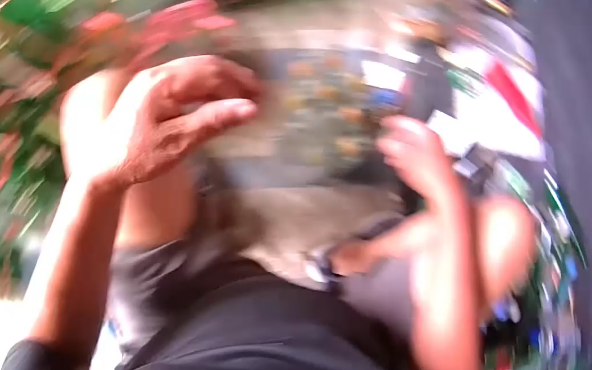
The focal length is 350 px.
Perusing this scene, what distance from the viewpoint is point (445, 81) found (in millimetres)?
918

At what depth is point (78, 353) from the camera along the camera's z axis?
0.277m

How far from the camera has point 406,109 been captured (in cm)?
90.8

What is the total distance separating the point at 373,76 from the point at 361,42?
111 millimetres

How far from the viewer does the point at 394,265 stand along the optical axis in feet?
1.674

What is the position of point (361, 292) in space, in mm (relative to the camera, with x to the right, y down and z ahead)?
(104, 156, 506)

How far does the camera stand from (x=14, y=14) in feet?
1.868

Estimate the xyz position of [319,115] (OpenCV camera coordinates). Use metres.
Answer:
(0.052, -0.146, 0.730)

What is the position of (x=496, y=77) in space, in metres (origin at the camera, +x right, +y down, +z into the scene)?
(0.631, -0.324, 0.911)

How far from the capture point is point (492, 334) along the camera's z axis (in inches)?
31.57

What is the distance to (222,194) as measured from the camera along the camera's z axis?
2.761 ft

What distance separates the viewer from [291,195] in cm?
87.3

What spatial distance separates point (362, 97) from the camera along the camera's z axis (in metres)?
0.739
